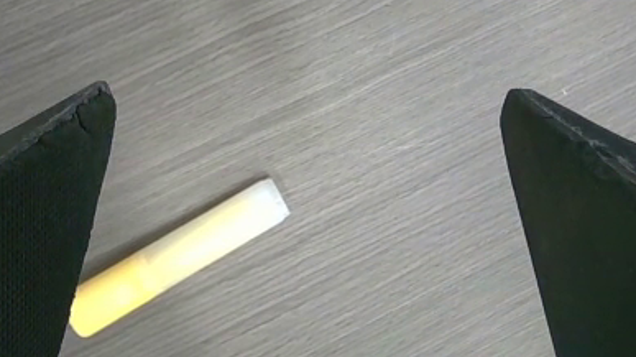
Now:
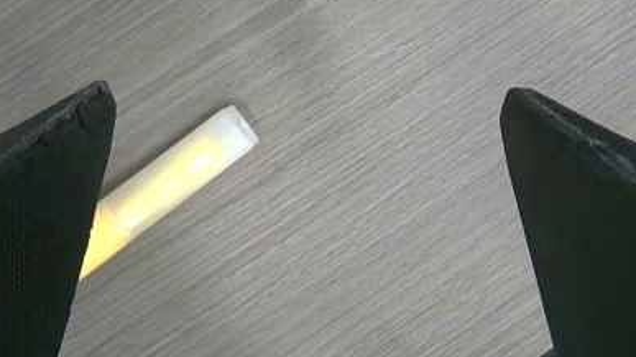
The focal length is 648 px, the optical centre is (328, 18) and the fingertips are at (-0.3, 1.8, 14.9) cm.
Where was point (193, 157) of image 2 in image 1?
[228, 218]
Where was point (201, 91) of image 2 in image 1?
[242, 160]
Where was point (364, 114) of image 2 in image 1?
[386, 199]
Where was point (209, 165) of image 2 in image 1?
[243, 229]
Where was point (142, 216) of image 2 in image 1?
[173, 268]
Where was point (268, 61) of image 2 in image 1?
[307, 141]
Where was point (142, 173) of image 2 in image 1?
[181, 229]
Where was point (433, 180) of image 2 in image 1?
[439, 267]
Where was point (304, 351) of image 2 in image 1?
out of view
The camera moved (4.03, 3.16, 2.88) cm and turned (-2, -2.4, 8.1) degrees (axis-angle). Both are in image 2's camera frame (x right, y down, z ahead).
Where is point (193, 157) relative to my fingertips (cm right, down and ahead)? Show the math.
Match in image 1: (228, 218)
Lens distortion: small
Without the rotation = (228, 218) rotated by (2, 2.4, -8.1) degrees = (284, 203)
Parallax in x = 284 - 193 = 91 px
Pixels from centre = 284 - 328 = -44 px
Depth = (focal length * move right - pixels from centre * move ahead) / parallax = (648 * 4.03 - (-44) * 2.88) / 91 = (2611.44 - (-126.72)) / 91 = 2738.16 / 91 = 30.1 cm
Right of the camera = (x - centre x) * depth / focal length = (193 - 328) * 30.1 / 648 = -6.3 cm
Down from the camera = (y - centre y) * depth / focal length = (157 - 18) * 30.1 / 648 = 6.5 cm
From the fingertips = (right, down, depth) - fingertips = (-6.3, 6.5, 30.1) - (-0.3, 1.8, 14.9) = (-6.0, 4.7, 15.2) cm
Between the fingers? no
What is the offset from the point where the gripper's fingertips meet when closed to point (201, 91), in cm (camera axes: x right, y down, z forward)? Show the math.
Match in image 1: (242, 160)
Lens distortion: small
Without the rotation = (242, 160) rotated by (2, 2.4, -8.1) degrees = (289, 145)
Parallax in x = 289 - 201 = 88 px
Pixels from centre = 289 - 328 = -39 px
Depth = (focal length * move right - pixels from centre * move ahead) / parallax = (648 * 4.03 - (-39) * 2.88) / 88 = (2611.44 - (-112.32)) / 88 = 2723.76 / 88 = 31.0 cm
Right of the camera = (x - centre x) * depth / focal length = (201 - 328) * 31.0 / 648 = -6.1 cm
Down from the camera = (y - centre y) * depth / focal length = (91 - 18) * 31.0 / 648 = 3.5 cm
From the fingertips = (right, down, depth) - fingertips = (-6.1, 3.5, 31.0) - (-0.3, 1.8, 14.9) = (-5.8, 1.7, 16.1) cm
Between the fingers? no
